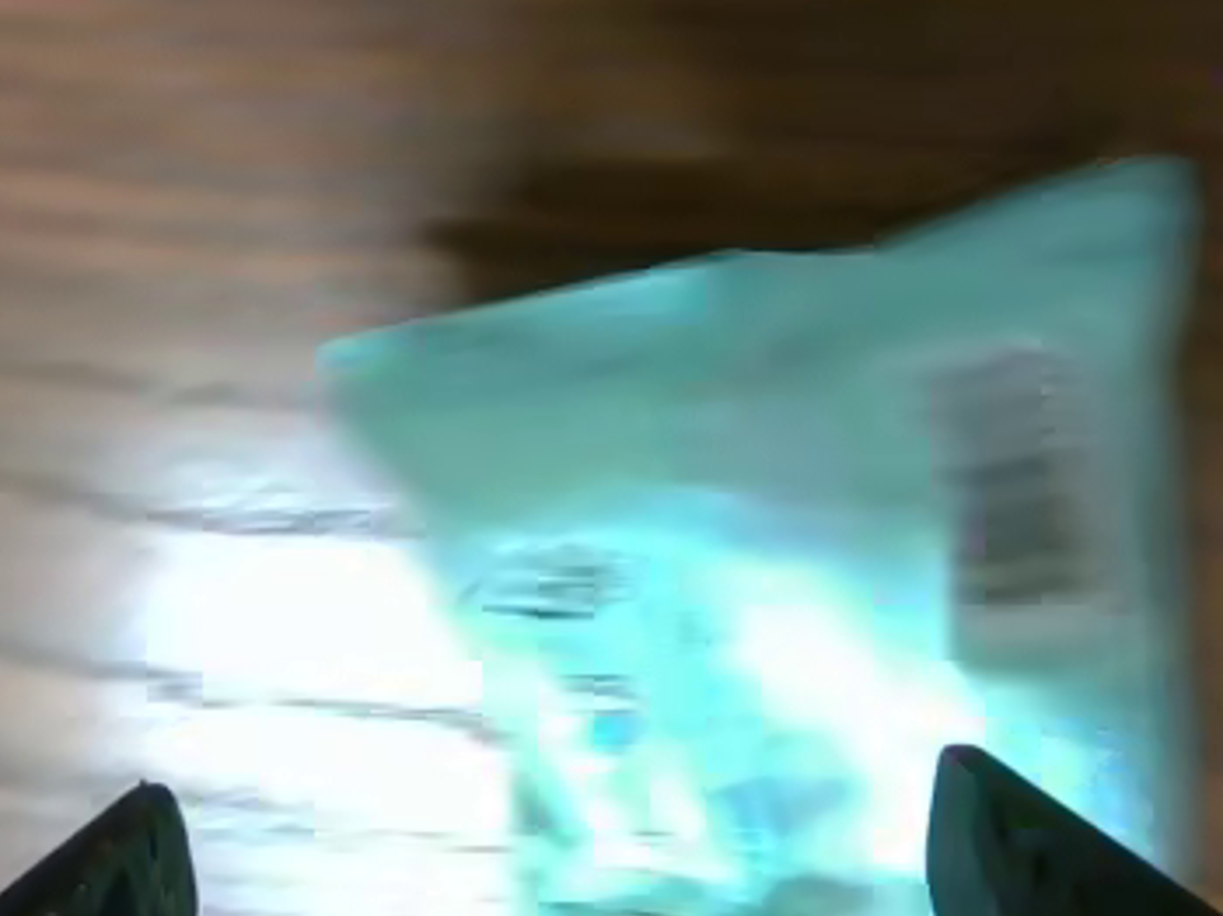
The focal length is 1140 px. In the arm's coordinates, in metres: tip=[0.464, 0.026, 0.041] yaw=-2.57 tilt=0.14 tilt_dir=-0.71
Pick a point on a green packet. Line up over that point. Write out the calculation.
Green packet: at (753, 641)
Going straight down, the gripper lands at: (537, 709)
Gap right in the picture ≈ 0.022 m
Gap up in the picture ≈ 0.008 m
Picture right, in the arm's axes = (cos(yaw), sin(yaw)) = (cos(-2.57), sin(-2.57)) = (-0.841, -0.541)
Picture up, in the arm's axes = (-sin(yaw), cos(yaw)) = (0.541, -0.841)
Move = gap right · picture right + gap up · picture up = 0.022 · (-0.841, -0.541) + 0.008 · (0.541, -0.841) = (-0.014, -0.019) m
New position = tip + move = (0.464, 0.026) + (-0.014, -0.019) = (0.450, 0.007) m
Length of the move = √((-0.014)² + (-0.019)²) = 0.024 m
Lined up before the move (within 0.02 m)? 0.024 ≥ 0.02, so no
